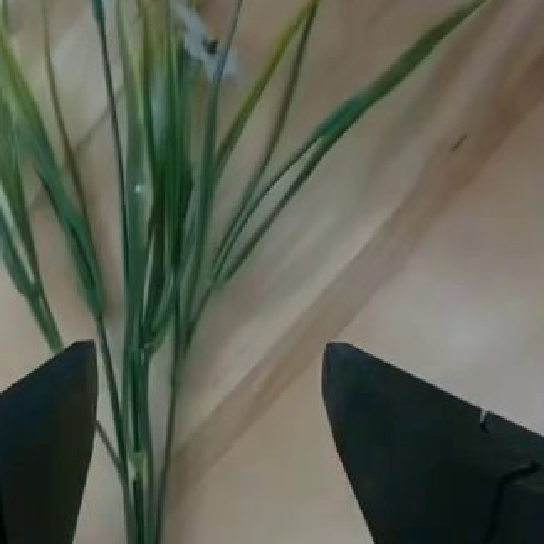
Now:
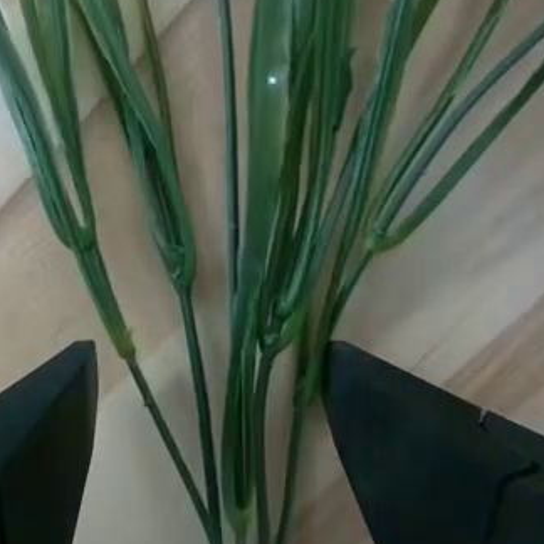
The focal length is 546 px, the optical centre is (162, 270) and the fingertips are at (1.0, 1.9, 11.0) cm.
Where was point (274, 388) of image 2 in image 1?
[154, 376]
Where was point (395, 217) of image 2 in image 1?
[222, 267]
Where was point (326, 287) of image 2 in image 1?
[185, 311]
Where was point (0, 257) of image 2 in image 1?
out of view
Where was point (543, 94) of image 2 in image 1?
[303, 190]
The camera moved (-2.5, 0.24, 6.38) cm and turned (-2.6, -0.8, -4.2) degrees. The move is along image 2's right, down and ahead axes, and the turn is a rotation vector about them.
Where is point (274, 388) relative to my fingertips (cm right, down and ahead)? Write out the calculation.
In image 1: (154, 376)
Lens distortion: small
With the camera's turn undone = (154, 376) rotated by (2.6, 0.8, 4.2) degrees = (155, 350)
Shift in x = 155 - 274 = -119 px
Pixels from centre = 155 - 162 = -7 px
Depth = (focal length * move right - pixels from centre * move ahead) / shift = (546 * (-2.5) - (-7) * 6.38) / (-119) = (-1365 - (-44.66)) / (-119) = -1320.34 / (-119) = 11.1 cm
Right of the camera = (x - centre x) * depth / focal length = (274 - 162) * 11.1 / 546 = 2.3 cm
Down from the camera = (y - centre y) * depth / focal length = (388 - 270) * 11.1 / 546 = 2.4 cm
Offset = (right, down, depth) - fingertips = (2.3, 2.4, 11.1) - (1.0, 1.9, 11.0) = (1.3, 0.5, 0.1) cm
Between the fingers? yes
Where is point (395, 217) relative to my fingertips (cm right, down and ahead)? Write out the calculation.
In image 1: (222, 267)
Lens distortion: small
With the camera's turn undone = (222, 267) rotated by (2.6, 0.8, 4.2) degrees = (231, 247)
Shift in x = 231 - 395 = -164 px
Pixels from centre = 231 - 162 = 69 px
Depth = (focal length * move right - pixels from centre * move ahead) / shift = (546 * (-2.5) - 69 * 6.38) / (-164) = (-1365 - 440.22) / (-164) = -1805.22 / (-164) = 11.0 cm
Right of the camera = (x - centre x) * depth / focal length = (395 - 162) * 11.0 / 546 = 4.7 cm
Down from the camera = (y - centre y) * depth / focal length = (217 - 270) * 11.0 / 546 = -1.1 cm
Offset = (right, down, depth) - fingertips = (4.7, -1.1, 11.0) - (1.0, 1.9, 11.0) = (3.7, -3.0, 0.0) cm
Between the fingers? no
